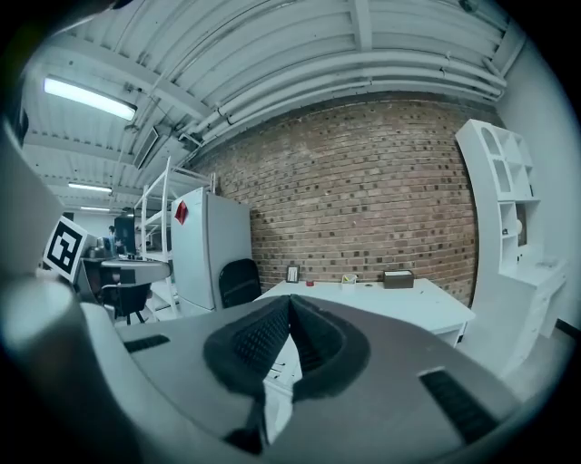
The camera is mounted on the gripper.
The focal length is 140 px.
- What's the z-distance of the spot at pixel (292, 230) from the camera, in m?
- 1.206 m
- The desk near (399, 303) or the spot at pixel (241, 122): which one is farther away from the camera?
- the spot at pixel (241, 122)
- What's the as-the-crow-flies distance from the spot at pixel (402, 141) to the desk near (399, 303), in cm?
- 121.9 cm
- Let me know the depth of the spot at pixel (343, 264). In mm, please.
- 1034 mm
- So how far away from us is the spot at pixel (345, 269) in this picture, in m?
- 1.027 m
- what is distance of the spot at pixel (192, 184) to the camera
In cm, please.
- 142.0 cm
